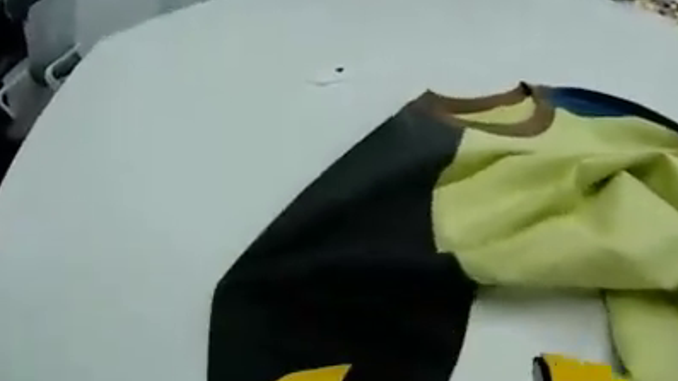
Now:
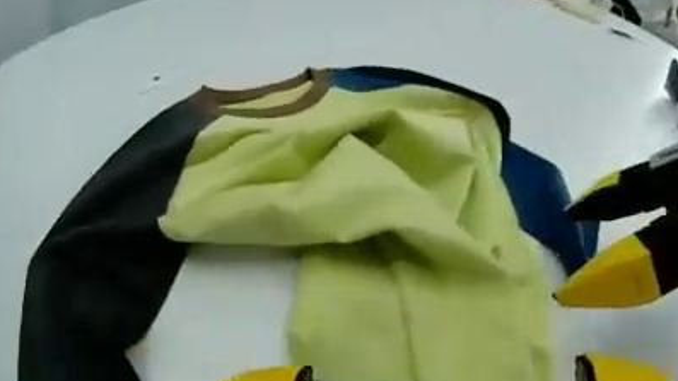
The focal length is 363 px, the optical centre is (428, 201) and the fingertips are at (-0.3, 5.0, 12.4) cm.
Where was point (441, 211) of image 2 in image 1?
out of view
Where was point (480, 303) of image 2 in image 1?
out of view
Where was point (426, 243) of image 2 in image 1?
out of view
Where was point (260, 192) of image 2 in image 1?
[567, 229]
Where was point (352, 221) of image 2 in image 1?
[672, 267]
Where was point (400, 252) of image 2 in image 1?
out of view
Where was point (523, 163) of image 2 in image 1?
out of view
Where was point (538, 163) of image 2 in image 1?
out of view
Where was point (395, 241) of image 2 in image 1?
out of view
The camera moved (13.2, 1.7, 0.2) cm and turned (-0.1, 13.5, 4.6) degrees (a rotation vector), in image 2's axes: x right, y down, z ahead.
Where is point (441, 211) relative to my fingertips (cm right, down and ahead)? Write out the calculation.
In image 1: out of view, so can't triangulate
Depth by eye ~ 19.1 cm
Right of the camera = (x - centre x) * depth / focal length = (441 - 428) * 19.1 / 363 = 0.7 cm
Down from the camera = (y - centre y) * depth / focal length = (211 - 201) * 19.1 / 363 = 0.5 cm
Offset = (right, down, depth) - fingertips = (0.7, 0.5, 19.1) - (-0.3, 5.0, 12.4) = (1.0, -4.5, 6.7) cm
If I closed now, would that point be between the fingertips? no
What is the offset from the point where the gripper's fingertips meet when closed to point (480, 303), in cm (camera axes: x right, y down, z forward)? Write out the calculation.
In image 1: out of view, so can't triangulate
Depth by eye ~ 18.1 cm
Right of the camera ~ 2.7 cm
Down from the camera ~ 5.2 cm
Offset = (right, down, depth) - fingertips = (2.7, 5.2, 18.1) - (-0.3, 5.0, 12.4) = (3.0, 0.2, 5.7) cm
If I closed now, would that point be between the fingertips? no
